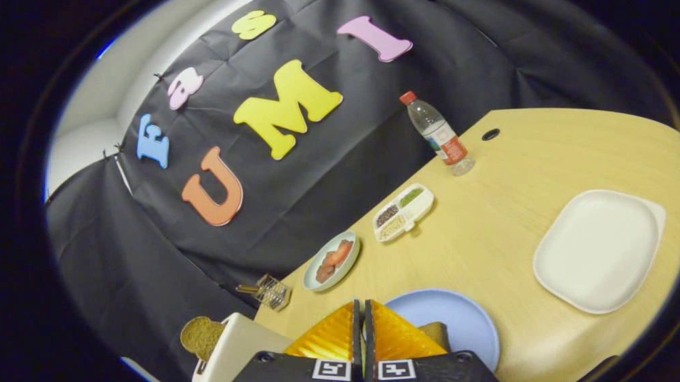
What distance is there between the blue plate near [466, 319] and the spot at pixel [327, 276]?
Approximately 387mm.
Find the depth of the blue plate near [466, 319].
About 161mm from the camera.
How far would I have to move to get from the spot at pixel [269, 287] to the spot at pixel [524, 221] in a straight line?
Close to 636mm.
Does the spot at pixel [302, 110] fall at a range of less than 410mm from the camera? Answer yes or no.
No
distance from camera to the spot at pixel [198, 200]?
Somewhere near 834mm.
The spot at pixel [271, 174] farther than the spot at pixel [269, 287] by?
That's about 243mm.
